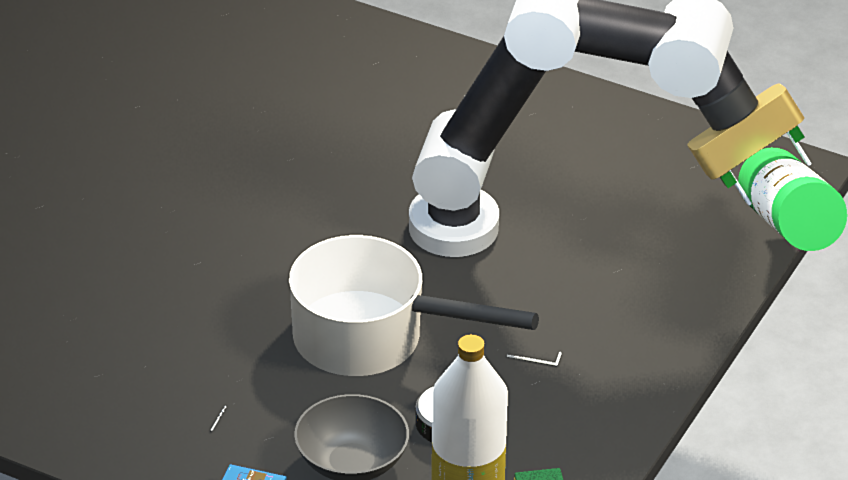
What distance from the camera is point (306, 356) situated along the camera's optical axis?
427.5cm

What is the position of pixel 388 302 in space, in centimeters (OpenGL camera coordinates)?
(-4.7, -8.2, -436.1)

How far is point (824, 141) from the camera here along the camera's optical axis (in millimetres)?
5624

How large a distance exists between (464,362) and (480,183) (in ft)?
1.83

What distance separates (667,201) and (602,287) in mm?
204

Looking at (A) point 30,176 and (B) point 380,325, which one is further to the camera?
(A) point 30,176

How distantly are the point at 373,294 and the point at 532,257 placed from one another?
0.23 meters

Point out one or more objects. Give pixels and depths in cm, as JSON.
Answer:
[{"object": "pot", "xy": [370, 306], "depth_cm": 435.5}]

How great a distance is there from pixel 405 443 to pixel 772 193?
567 mm

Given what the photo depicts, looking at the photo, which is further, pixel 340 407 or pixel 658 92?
pixel 658 92

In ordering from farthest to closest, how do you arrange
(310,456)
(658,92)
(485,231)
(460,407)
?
(658,92)
(485,231)
(310,456)
(460,407)

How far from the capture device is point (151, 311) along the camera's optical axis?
4350mm

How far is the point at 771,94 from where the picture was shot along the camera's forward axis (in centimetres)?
426.7

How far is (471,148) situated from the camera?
14.235ft

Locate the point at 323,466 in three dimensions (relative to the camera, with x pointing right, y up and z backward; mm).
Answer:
(-123, -277, -4062)

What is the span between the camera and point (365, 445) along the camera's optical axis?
13.627 ft

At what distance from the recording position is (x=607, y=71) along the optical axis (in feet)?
18.93

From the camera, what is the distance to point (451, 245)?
4.42 m
